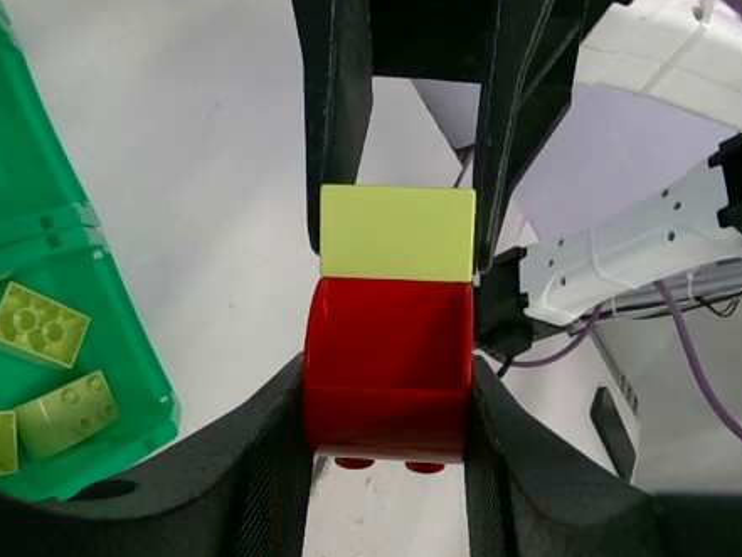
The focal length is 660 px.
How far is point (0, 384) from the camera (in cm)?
35.2
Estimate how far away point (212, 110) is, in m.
0.518
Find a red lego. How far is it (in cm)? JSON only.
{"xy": [386, 366], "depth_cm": 12.3}
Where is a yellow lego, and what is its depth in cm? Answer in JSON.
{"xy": [397, 234], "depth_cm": 13.0}
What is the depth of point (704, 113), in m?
0.347
